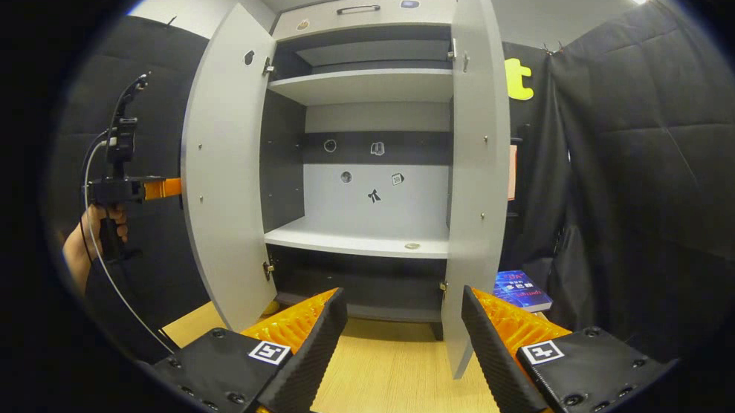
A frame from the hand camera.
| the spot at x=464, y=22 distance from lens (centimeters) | 11 |
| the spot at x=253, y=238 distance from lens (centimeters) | 24 |
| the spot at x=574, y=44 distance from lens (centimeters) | 22 |
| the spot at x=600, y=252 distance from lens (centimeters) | 26 |
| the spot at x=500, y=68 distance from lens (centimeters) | 8 |
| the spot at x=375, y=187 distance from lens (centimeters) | 34 |
